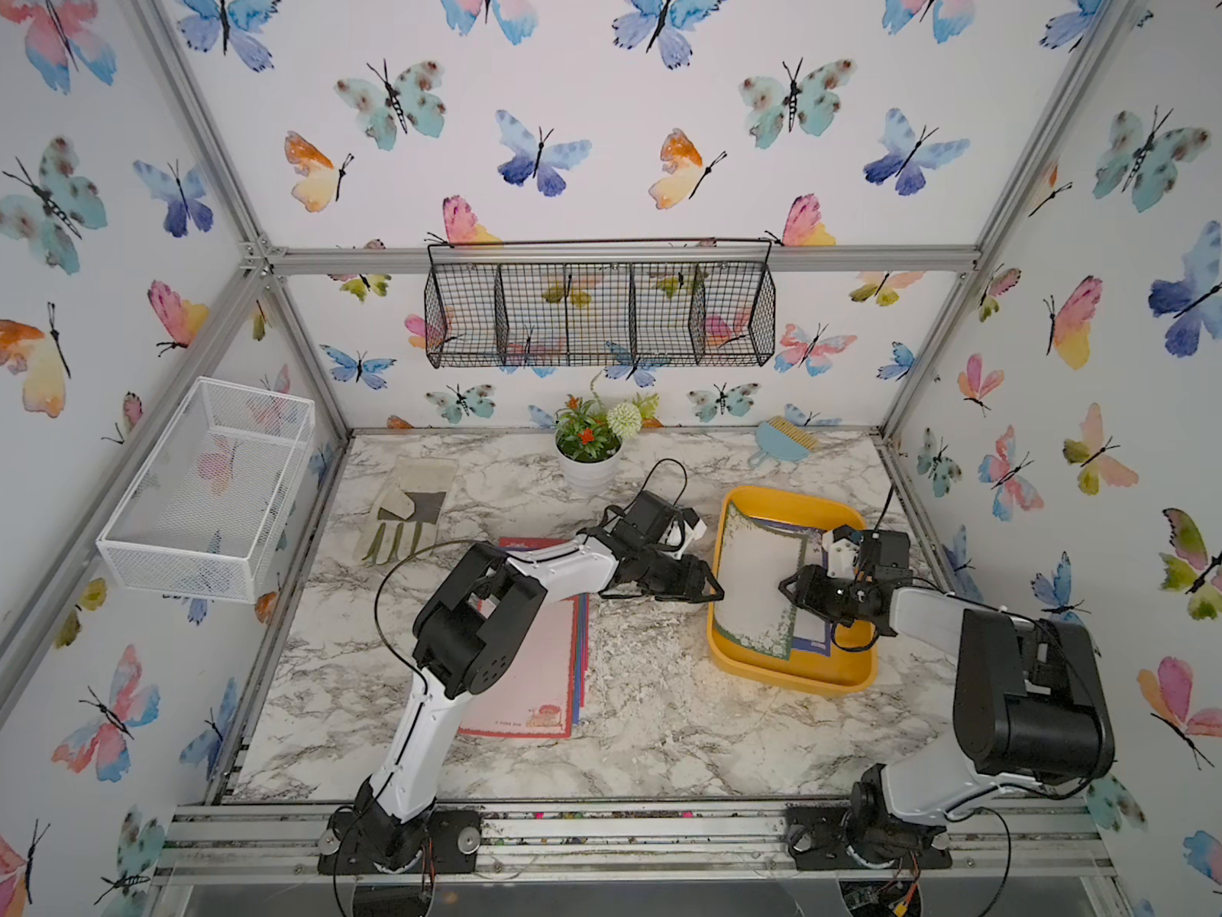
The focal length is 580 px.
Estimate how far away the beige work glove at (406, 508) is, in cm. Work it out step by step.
True size ≈ 13.4 cm
Endpoints: (375, 497), (438, 518)
Size in pixels = sqrt((438 - 375)^2 + (518 - 497)^2) = 66 px
Distance = focal length * true size / size in pixels = 580 * 13.4 / 66 = 117.8 cm
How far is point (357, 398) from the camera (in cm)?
120.6
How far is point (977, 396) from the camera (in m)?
0.999
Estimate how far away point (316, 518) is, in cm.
115.2
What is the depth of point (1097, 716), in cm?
46.0
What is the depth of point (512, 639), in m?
0.567
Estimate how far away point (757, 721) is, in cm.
85.7
